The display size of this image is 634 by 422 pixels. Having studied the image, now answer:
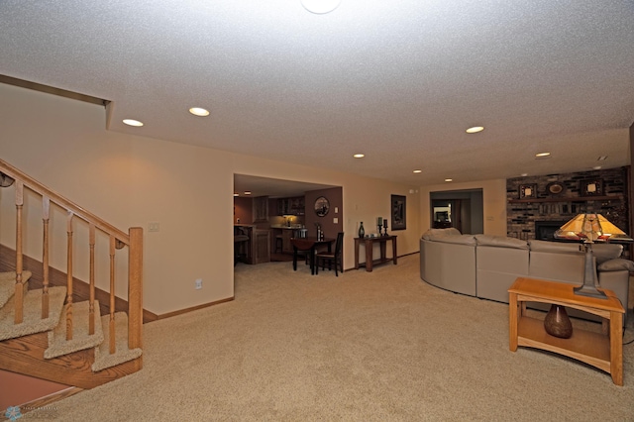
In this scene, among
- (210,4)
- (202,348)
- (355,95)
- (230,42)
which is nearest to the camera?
(210,4)

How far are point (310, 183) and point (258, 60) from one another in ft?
11.1

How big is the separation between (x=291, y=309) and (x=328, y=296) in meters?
0.71

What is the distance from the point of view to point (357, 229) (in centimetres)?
569

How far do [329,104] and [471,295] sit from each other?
3407 mm

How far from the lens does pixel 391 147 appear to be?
3.34m

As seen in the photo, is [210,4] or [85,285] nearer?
[210,4]

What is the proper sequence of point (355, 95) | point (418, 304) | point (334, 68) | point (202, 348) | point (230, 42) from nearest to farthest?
point (230, 42) < point (334, 68) < point (355, 95) < point (202, 348) < point (418, 304)

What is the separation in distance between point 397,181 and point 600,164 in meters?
3.69

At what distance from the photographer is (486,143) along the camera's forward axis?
3.18 meters

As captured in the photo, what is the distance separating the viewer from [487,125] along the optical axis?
2.55 m

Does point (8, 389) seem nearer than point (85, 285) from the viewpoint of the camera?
Yes

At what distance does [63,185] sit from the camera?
2479 mm

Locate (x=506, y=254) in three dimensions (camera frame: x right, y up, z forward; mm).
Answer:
(2516, -571, 3441)

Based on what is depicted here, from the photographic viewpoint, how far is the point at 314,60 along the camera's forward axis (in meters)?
1.46

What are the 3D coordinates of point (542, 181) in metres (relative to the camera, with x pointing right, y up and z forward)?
(5.22, 0.68, 6.02)

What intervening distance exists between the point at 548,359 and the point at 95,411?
3.33 meters

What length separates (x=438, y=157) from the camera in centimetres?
391

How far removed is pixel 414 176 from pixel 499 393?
4.70 metres

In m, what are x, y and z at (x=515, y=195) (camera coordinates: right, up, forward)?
(4.83, 0.37, 6.30)

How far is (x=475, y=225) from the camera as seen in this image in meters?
8.32

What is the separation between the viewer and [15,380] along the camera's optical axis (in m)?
1.59

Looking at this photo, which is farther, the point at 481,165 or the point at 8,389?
the point at 481,165
